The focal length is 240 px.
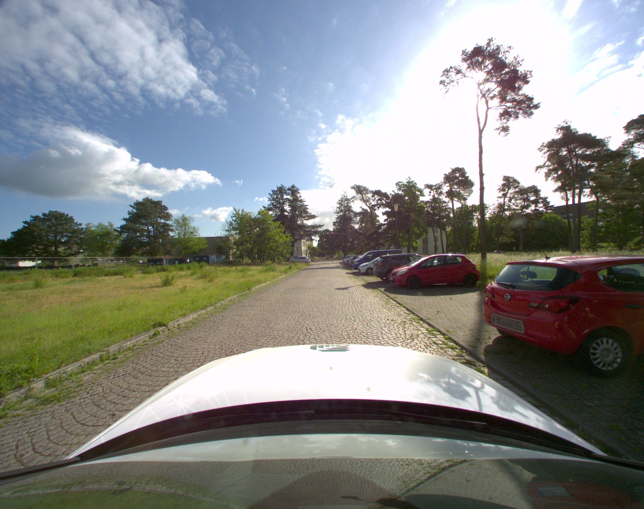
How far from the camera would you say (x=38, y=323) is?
5.68 metres

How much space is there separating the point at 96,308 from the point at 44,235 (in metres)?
89.4

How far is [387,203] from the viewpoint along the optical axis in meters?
45.3

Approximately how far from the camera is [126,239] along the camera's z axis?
204 ft

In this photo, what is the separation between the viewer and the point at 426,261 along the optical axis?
1066 cm

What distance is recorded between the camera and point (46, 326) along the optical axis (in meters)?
5.40

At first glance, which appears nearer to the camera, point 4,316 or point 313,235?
point 4,316

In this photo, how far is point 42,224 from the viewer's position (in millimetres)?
68020

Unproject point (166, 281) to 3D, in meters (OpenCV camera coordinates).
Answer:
(-9.17, 1.62, 13.83)

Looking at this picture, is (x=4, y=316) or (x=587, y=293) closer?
(x=587, y=293)

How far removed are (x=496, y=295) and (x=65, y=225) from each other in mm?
102878

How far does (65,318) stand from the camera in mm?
6120

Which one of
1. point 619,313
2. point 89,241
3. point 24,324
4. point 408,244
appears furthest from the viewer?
point 89,241

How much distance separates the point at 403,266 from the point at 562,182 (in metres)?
45.5

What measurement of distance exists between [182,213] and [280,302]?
3026 inches

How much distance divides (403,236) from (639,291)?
68.6 metres

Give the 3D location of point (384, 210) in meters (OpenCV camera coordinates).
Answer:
(10.94, -7.79, 45.04)

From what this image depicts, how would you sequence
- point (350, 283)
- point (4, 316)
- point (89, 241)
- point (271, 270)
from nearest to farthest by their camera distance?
1. point (4, 316)
2. point (350, 283)
3. point (271, 270)
4. point (89, 241)

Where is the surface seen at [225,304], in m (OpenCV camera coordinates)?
(-3.61, 1.79, 8.59)

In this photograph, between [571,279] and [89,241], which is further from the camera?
[89,241]

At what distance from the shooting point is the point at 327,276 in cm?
1805

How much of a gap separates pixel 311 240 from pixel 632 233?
9754 centimetres

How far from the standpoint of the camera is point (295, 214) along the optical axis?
210 feet
